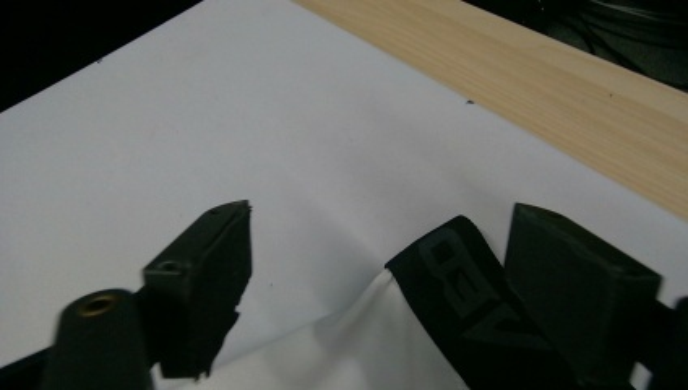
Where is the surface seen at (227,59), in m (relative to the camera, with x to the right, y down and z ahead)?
(-0.071, -0.085, 0.217)

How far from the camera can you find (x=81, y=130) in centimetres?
19.9

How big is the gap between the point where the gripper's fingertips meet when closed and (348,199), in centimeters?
4.2

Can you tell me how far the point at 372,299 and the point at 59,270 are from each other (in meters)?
0.136

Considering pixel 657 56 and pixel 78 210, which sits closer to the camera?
pixel 78 210

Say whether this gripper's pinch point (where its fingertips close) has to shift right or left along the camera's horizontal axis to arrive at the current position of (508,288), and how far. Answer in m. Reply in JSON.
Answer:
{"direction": "right", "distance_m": 0.047}

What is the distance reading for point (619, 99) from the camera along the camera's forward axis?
193mm

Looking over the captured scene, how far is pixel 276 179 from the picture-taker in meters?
0.164

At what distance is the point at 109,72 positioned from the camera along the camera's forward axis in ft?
0.738

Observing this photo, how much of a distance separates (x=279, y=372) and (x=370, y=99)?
5.25 inches

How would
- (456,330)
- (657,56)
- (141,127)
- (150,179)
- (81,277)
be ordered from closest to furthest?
(456,330), (81,277), (150,179), (141,127), (657,56)

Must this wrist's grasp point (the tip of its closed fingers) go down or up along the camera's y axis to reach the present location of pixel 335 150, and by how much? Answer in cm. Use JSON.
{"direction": "up", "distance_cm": 3.0}

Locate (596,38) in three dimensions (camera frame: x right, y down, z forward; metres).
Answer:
(0.833, -0.519, 1.148)

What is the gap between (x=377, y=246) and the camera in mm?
140

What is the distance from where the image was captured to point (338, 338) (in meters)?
0.120

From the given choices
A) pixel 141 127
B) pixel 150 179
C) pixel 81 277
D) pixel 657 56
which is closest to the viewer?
pixel 81 277

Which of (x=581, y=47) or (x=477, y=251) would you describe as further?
(x=581, y=47)

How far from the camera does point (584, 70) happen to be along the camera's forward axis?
208 millimetres

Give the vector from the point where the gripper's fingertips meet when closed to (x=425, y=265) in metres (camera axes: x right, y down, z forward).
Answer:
(0.020, 0.016, 0.011)

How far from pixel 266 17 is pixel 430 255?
0.200 metres

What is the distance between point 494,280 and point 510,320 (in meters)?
0.014

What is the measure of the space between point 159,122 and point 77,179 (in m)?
0.050

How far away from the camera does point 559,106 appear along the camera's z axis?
0.196 meters

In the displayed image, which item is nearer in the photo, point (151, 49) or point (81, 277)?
point (81, 277)

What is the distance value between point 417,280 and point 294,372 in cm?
5.2

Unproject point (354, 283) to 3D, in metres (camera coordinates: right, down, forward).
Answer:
(0.004, 0.033, 0.133)

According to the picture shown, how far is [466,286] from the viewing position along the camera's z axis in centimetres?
12.0
